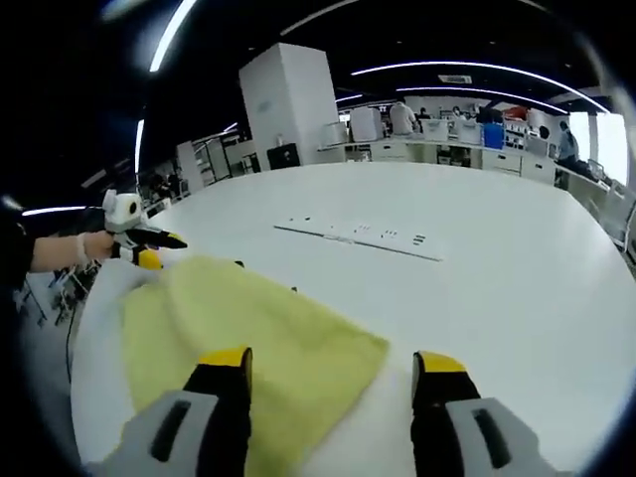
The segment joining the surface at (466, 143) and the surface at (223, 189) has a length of 2.11 m.
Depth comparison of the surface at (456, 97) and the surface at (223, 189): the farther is the surface at (456, 97).
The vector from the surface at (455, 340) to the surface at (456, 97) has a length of 6.84 m.
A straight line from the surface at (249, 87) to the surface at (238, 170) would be 3.17 m long.
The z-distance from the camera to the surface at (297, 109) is 2.26 m.
